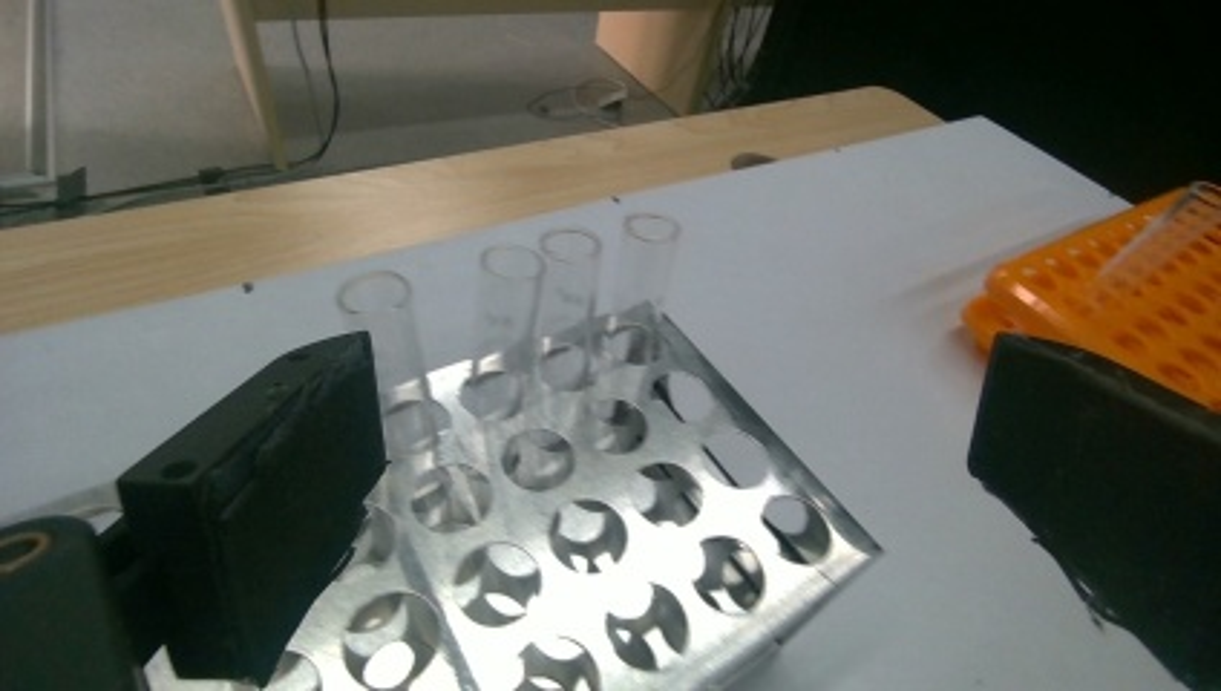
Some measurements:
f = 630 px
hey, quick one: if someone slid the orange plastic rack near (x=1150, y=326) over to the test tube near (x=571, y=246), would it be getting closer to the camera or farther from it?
Closer.
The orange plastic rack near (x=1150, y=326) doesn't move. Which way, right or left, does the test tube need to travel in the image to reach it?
Right.
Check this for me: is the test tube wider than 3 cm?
No.
